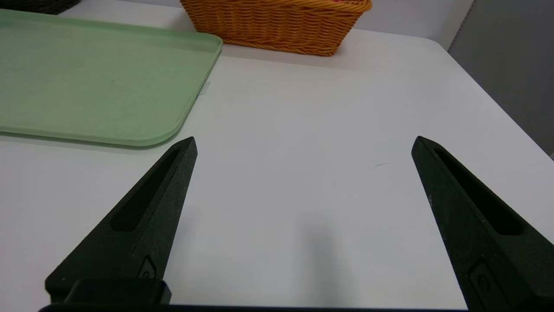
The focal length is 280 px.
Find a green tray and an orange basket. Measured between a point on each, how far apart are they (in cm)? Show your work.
Green tray: at (102, 79), depth ≈ 33.4 cm
Orange basket: at (299, 26), depth ≈ 40.6 cm
Difference in the image plane ≈ 25.9 cm
Depth difference = 40.6 − 33.4 = 7.2 cm
Distance = √(difference in the image plane² + depth difference²) = √(25.9² + 7.2²) = 26.9 cm
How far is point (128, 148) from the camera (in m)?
0.256
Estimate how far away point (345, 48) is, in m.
0.486
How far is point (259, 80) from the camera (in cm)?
37.3
